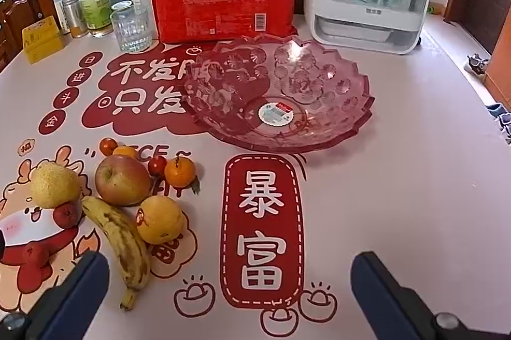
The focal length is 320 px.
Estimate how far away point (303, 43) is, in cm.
49.6
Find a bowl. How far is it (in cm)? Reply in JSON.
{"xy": [264, 92], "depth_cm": 51.1}
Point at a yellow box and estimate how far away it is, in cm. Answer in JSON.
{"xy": [42, 39], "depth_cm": 63.7}
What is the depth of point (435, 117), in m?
0.469
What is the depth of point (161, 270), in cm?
33.2
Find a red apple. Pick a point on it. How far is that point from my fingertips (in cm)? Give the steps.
Where the fingertips would meet: pixel (232, 252), depth ≈ 12.9 cm
Red apple: pixel (123, 181), depth ≈ 34.7 cm
Forward = object depth - fingertip depth = 34.7 - 12.9 = 21.8 cm
Right of the fingertips ≈ -12.2 cm
Down from the fingertips ≈ -1.8 cm
Total distance = √(forward² + right² + down²) = √(21.8² + (-12.2)² + (-1.8)²) = 25.0 cm
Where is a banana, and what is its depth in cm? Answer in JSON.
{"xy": [120, 230], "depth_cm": 32.7}
